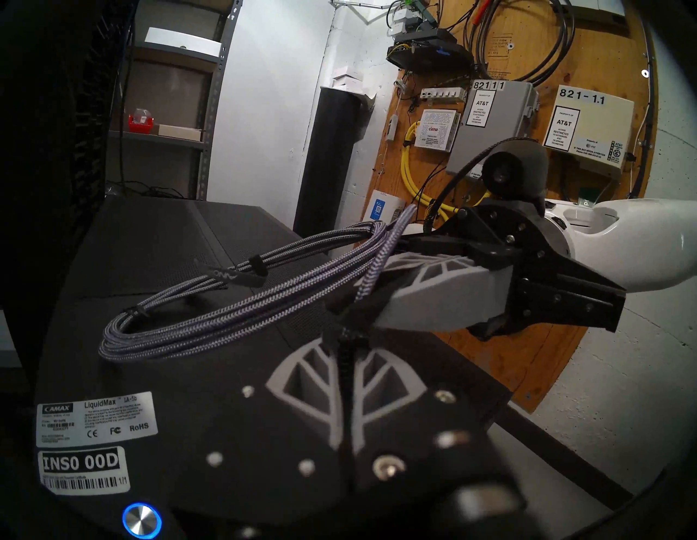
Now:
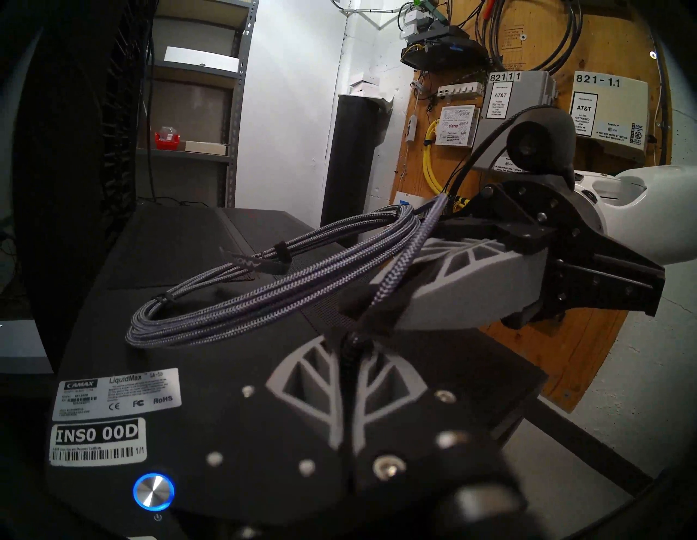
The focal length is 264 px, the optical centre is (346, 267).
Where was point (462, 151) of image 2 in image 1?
[440, 155]
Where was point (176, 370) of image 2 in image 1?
[149, 394]
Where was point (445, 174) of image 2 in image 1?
[422, 176]
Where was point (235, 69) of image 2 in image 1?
[217, 53]
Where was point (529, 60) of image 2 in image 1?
[514, 70]
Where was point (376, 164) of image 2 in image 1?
[354, 160]
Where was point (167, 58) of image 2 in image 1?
[148, 39]
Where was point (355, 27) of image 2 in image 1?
[343, 19]
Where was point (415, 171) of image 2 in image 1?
[392, 171]
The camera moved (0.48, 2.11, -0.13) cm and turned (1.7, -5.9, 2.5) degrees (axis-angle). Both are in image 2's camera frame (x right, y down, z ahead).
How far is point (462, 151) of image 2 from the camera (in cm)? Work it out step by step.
Match in image 1: (440, 155)
Lens distortion: small
With the camera's turn undone = (440, 155) rotated by (-1.7, 5.9, -2.5) degrees = (465, 155)
Parallax in y = 155 − 151 = 4 px, too small to triangulate
Estimated depth ≈ 113.1 cm
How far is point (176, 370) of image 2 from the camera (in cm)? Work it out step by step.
Match in image 1: (149, 394)
Lens distortion: too large to triangulate
Estimated depth ≈ 14.4 cm
